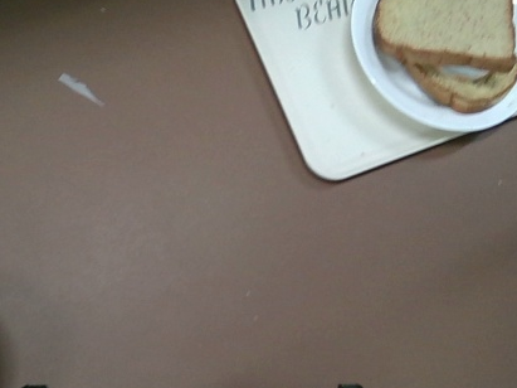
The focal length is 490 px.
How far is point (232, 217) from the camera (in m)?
0.49
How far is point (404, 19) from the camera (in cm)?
51.4
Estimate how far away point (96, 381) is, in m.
0.44
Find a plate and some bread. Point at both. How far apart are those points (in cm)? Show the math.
Plate: at (385, 72), depth ≈ 53.5 cm
Bread: at (435, 22), depth ≈ 50.7 cm
Gap across the image ≈ 6.4 cm
Depth gap = 53.5 − 50.7 = 2.8 cm
Straight-line distance = √(gap across the image² + depth gap²) = √(6.4² + 2.8²) = 7.0 cm
